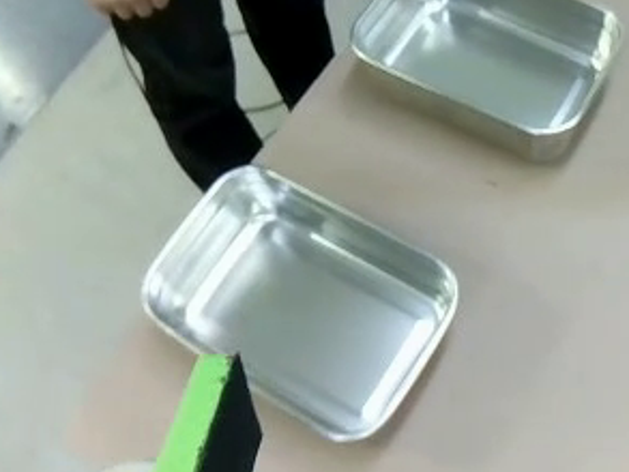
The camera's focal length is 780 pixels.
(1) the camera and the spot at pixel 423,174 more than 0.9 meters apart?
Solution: No
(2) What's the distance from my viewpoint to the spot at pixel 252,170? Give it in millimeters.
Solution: 521 millimeters
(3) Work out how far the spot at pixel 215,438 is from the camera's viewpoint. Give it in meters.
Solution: 0.123 meters
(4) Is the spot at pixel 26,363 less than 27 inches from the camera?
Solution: No
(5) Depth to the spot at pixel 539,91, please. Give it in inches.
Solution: 22.5 inches
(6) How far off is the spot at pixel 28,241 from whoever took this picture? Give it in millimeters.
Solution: 1715 millimeters
